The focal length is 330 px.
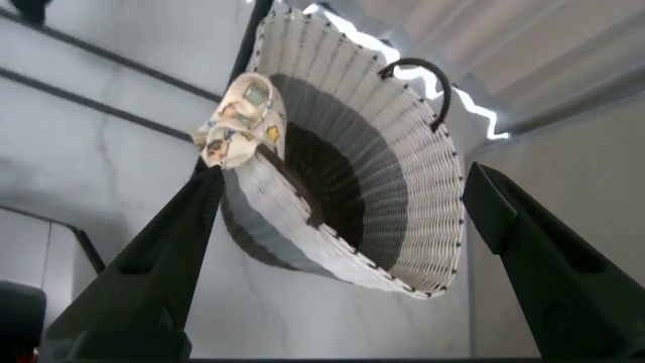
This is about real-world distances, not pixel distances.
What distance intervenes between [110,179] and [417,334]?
92.0cm

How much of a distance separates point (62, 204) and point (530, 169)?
131.4cm

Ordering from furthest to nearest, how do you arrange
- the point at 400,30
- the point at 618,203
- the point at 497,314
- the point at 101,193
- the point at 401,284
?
the point at 400,30 > the point at 497,314 > the point at 618,203 > the point at 101,193 > the point at 401,284

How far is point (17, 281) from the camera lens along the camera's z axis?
16.94 inches

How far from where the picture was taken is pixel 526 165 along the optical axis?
1106 millimetres

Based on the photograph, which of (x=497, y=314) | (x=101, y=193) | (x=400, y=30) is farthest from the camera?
(x=400, y=30)

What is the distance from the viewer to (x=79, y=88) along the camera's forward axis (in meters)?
0.765

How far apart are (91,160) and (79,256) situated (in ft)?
1.161

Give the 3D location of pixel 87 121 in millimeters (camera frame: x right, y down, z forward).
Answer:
(-540, -142, 751)

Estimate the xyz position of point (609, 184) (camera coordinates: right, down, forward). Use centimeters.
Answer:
(79.0, 0.4, 88.1)

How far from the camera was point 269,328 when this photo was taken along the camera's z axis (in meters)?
0.794

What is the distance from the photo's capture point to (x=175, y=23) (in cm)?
92.7

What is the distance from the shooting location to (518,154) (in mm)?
1151

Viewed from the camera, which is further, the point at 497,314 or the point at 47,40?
the point at 497,314

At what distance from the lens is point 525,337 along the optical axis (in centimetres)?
93.1

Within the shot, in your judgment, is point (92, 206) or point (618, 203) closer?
point (92, 206)

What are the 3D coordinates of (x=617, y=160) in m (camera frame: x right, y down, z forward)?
(0.816, -0.060, 0.884)

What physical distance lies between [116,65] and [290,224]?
0.673m

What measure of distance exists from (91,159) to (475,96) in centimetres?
138.1

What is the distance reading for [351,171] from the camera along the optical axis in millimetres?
824

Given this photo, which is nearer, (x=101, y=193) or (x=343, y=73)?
(x=343, y=73)

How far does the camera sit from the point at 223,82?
3.072 feet

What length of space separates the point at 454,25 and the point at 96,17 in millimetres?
1056
